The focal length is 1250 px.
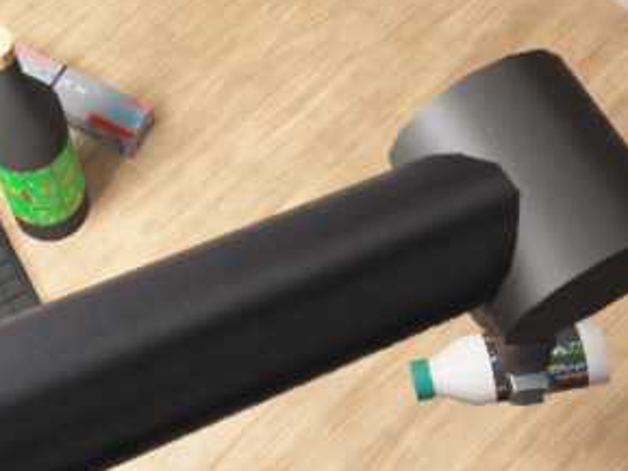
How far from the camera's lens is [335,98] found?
1.26 m

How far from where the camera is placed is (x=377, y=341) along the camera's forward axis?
1.959ft

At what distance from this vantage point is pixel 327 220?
1.938 ft

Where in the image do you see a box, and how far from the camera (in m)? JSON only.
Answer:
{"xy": [92, 105], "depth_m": 1.207}

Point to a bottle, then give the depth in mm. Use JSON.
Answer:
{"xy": [29, 142], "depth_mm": 1013}

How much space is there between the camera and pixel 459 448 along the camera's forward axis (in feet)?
3.70

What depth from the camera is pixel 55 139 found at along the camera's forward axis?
1034mm

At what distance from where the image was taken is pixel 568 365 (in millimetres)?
933

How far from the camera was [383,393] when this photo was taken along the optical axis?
114.3 centimetres
